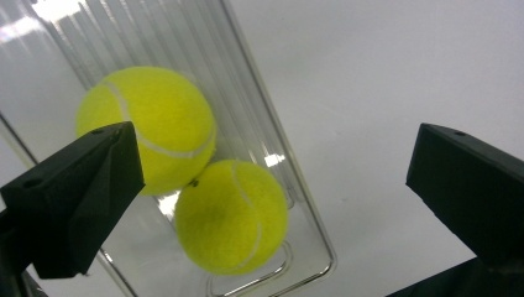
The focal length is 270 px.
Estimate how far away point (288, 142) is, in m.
0.193
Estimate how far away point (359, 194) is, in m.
0.213
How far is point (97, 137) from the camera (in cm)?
7.1
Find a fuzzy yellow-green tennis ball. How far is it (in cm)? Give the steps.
Position in the image: (231, 207)
Endpoints: (189, 258), (274, 179)
Span in the image = sqrt((274 - 189)^2 + (258 - 179)^2) = 116 px
Real span: about 6.3 cm
Distance from the camera = focal length * real span / span in the image = 270 * 6.3 / 116 = 14.7 cm
